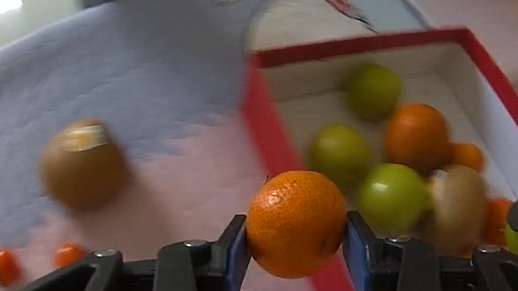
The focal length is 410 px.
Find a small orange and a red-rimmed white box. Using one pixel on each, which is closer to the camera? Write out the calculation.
Small orange: at (295, 220), depth ~ 11.9 cm
Red-rimmed white box: at (292, 89), depth ~ 33.9 cm
Depths: 11.9 < 33.9
Closer: small orange
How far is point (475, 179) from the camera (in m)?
0.289
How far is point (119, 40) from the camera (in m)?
0.341
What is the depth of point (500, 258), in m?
0.087
